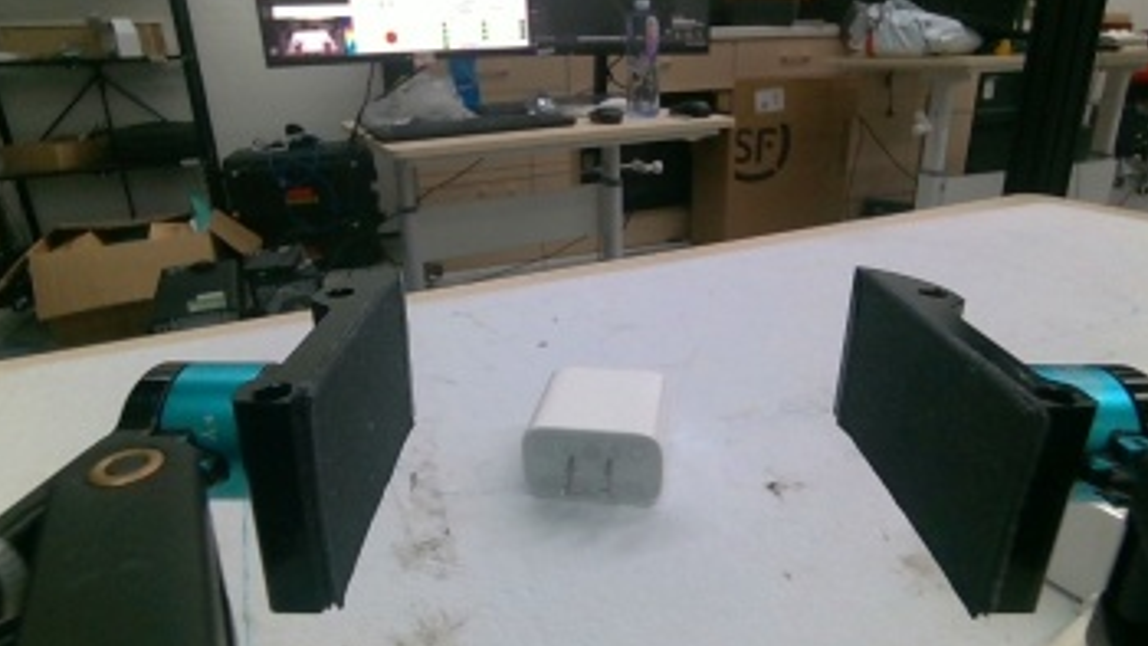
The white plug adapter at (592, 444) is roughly 5 cm across.
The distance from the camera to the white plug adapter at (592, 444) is 24 cm.
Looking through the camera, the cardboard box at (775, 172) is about 279 cm away.
